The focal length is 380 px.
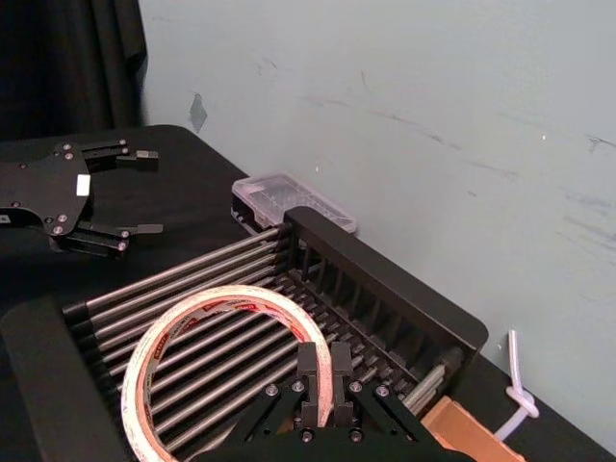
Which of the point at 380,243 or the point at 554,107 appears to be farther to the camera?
the point at 380,243

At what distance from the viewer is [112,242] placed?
0.276 meters

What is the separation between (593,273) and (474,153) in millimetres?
131

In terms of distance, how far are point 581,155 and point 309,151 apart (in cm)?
31.2

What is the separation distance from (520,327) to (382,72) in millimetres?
277

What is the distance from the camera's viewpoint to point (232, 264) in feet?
1.164

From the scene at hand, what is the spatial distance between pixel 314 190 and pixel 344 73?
158 mm

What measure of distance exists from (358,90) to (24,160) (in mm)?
541

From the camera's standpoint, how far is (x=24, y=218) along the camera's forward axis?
0.274m

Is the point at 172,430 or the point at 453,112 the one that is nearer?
the point at 172,430

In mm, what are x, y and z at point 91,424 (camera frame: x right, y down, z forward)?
(-111, 96, 192)

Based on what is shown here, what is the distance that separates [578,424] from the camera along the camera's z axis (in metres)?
0.324

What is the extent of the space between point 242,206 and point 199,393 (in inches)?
10.12

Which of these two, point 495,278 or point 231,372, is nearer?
point 231,372

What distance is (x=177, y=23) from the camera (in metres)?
0.692

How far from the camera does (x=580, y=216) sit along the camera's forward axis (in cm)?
27.9

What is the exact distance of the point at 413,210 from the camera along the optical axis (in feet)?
1.304

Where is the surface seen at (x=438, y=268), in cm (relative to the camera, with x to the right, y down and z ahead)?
(13.3, 3.3, 39.3)

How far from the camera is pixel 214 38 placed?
60.9 centimetres

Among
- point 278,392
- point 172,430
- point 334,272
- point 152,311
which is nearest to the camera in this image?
point 278,392

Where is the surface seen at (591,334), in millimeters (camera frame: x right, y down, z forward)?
(222, 77, 296)

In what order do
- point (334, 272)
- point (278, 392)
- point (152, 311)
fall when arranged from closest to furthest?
point (278, 392) → point (152, 311) → point (334, 272)

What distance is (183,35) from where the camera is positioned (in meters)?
0.688
